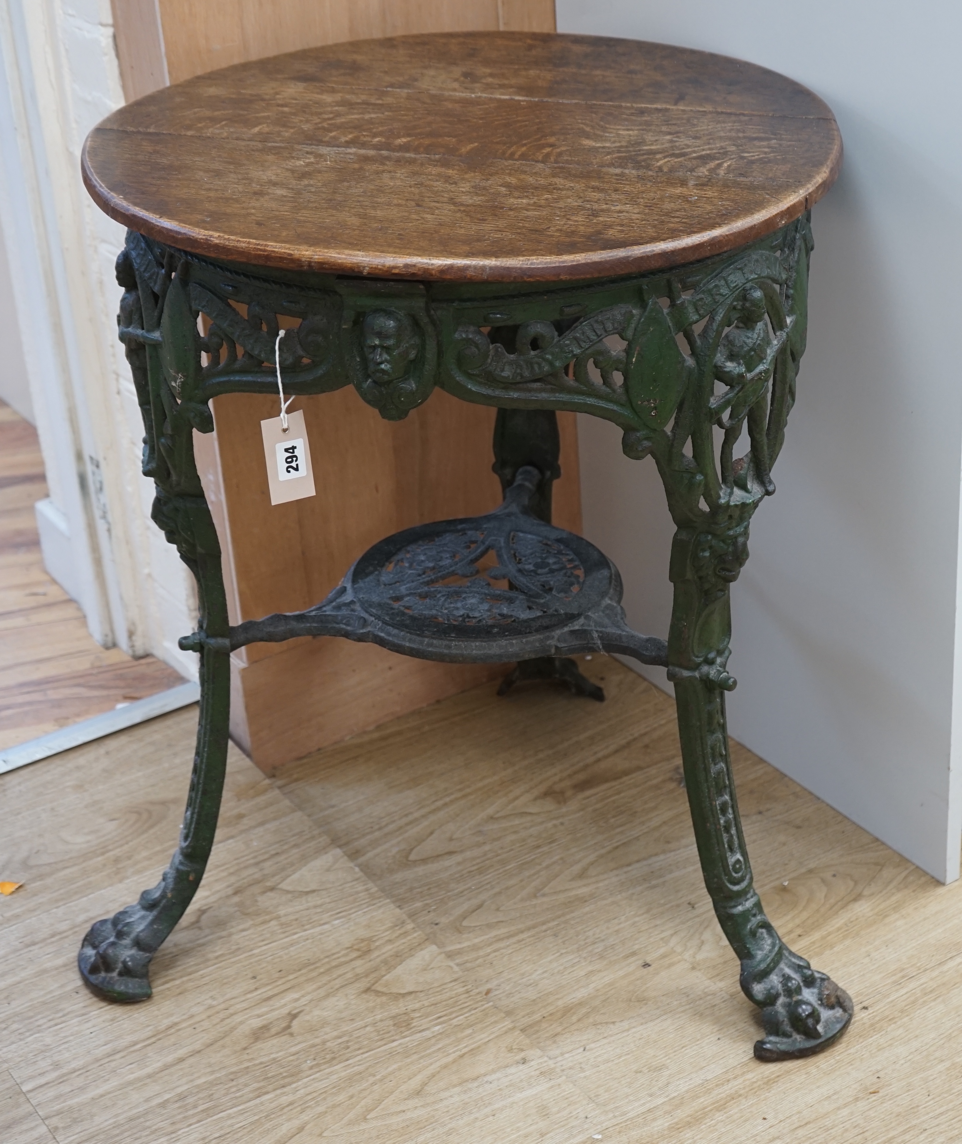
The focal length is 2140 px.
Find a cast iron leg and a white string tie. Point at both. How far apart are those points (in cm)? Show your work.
Cast iron leg: pixel (198, 549), depth ≈ 181.6 cm
White string tie: pixel (281, 383), depth ≈ 162.5 cm
Gap in the image plane ≈ 15.2 cm
Depth gap = 181.6 - 162.5 = 19.1 cm
Straight-line distance = √(gap in the image plane² + depth gap²) = √(15.2² + 19.1²) = 24.4 cm
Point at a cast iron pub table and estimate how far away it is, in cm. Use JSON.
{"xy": [505, 313], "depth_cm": 155.6}
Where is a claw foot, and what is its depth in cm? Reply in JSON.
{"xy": [135, 937], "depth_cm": 190.9}
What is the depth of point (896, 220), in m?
1.805
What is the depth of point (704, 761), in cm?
178.3
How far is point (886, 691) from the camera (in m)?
1.982
